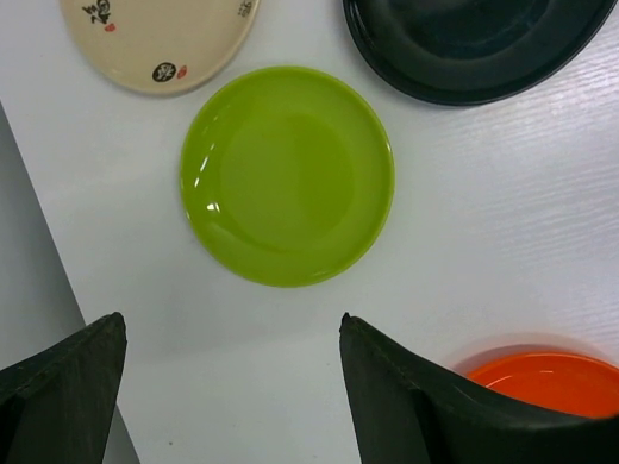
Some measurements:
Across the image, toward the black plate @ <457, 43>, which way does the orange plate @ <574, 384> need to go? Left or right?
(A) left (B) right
A
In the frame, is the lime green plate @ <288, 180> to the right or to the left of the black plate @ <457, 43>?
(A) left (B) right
A
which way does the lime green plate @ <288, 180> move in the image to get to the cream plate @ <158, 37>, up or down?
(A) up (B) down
A
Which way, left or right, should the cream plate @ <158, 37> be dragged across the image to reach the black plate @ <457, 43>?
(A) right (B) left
A
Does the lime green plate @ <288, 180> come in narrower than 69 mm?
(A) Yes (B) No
B
